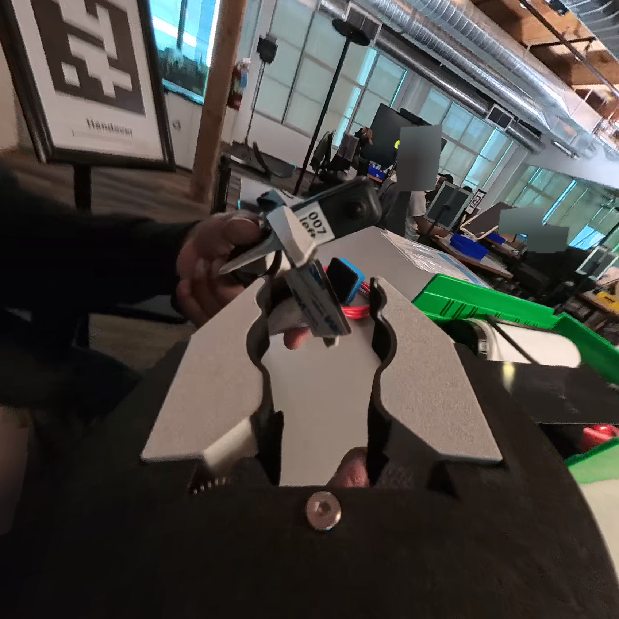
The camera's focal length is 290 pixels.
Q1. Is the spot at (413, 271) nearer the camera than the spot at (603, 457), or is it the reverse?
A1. the spot at (603, 457)

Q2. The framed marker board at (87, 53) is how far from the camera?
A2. 17.8 inches

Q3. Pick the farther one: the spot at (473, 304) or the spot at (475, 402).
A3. the spot at (473, 304)

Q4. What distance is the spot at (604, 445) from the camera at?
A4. 7.1 inches

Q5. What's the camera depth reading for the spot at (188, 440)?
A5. 2.6 inches

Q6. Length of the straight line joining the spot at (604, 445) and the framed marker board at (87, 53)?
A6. 29.5 inches

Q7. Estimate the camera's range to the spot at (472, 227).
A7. 114.4 inches

